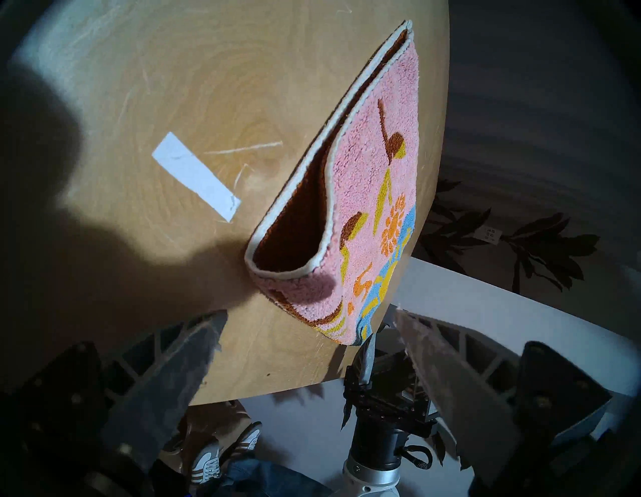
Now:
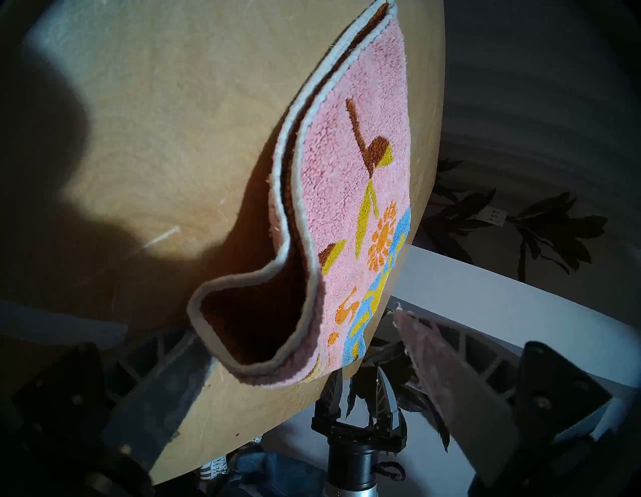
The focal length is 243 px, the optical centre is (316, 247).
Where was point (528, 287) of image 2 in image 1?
[523, 299]
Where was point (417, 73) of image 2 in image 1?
[424, 91]
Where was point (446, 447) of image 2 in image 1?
[441, 460]
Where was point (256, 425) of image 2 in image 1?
[283, 374]
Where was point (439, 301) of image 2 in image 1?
[437, 310]
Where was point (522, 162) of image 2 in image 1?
[517, 184]
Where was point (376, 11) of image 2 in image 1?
[399, 35]
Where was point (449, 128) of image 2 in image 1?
[448, 152]
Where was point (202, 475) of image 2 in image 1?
[194, 477]
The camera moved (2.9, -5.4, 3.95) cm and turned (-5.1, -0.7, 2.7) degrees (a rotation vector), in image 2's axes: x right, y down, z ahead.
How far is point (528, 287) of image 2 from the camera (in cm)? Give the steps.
Same point in image 1: (523, 299)
Lens distortion: too large to triangulate
Depth ≈ 71.3 cm
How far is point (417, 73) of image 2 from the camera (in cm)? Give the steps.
Same point in image 1: (424, 91)
Lens distortion: too large to triangulate
Depth ≈ 25.1 cm
